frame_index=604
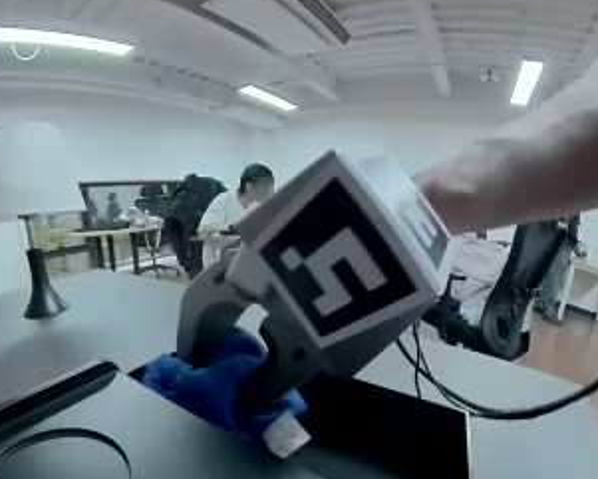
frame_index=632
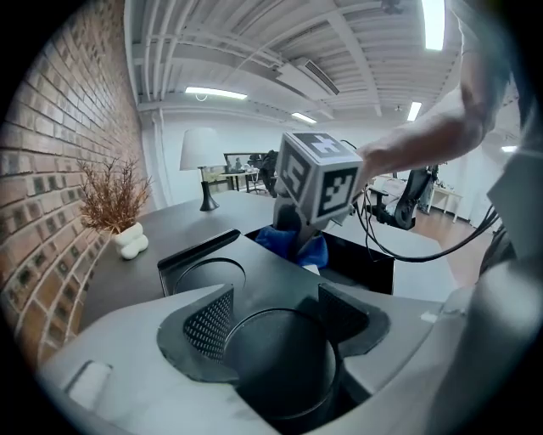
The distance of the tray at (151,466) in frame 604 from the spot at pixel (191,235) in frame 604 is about 83.2 in.
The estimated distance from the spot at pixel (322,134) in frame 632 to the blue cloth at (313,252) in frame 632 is 7.3 in.
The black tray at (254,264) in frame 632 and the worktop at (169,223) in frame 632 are 20.1 in apart.
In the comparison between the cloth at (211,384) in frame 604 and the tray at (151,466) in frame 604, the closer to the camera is the tray.
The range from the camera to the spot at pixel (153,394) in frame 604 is 6.0 in.
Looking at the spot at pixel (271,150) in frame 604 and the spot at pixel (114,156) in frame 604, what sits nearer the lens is the spot at pixel (114,156) in frame 604.
